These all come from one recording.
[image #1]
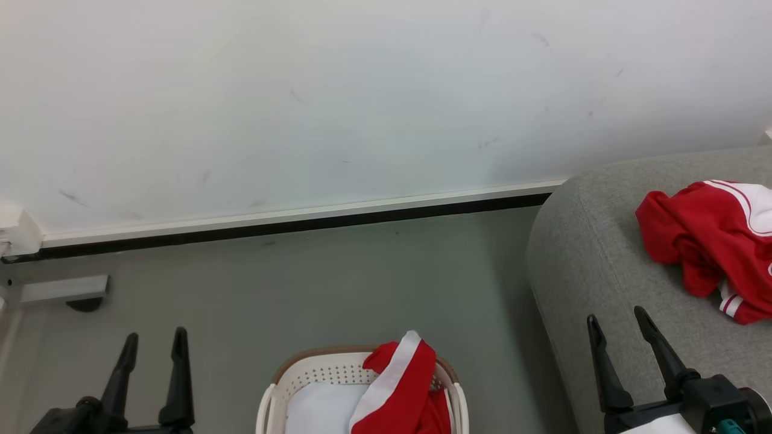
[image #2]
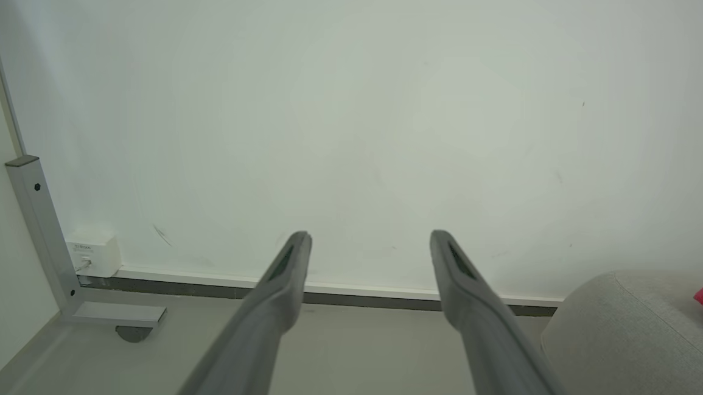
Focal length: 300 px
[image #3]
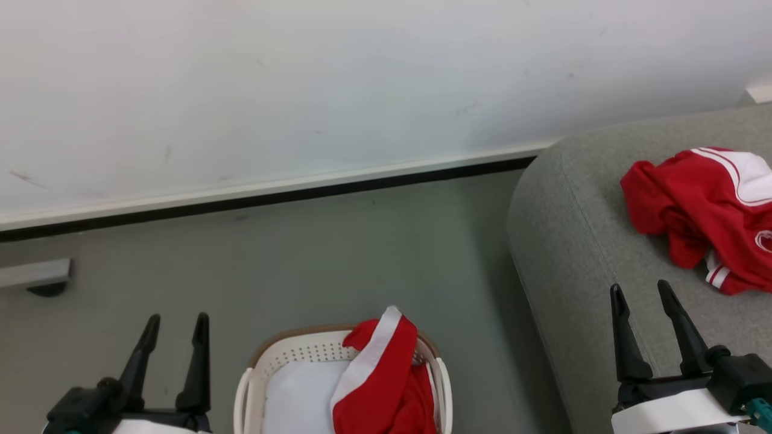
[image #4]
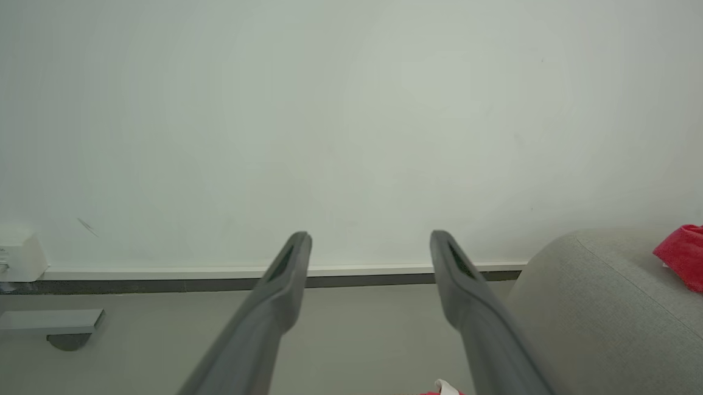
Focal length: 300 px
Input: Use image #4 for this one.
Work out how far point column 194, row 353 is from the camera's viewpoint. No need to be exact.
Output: About 570 mm.
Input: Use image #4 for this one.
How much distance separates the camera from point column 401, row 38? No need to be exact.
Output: About 538 mm.
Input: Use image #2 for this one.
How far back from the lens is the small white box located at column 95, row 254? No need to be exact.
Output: About 648 mm.
